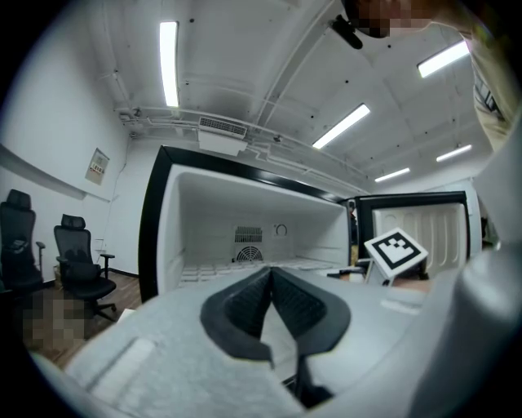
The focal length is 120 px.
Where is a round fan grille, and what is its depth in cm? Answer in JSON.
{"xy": [249, 254], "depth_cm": 34.3}
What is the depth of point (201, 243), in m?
0.291
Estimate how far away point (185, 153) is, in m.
0.126
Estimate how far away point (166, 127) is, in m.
2.118
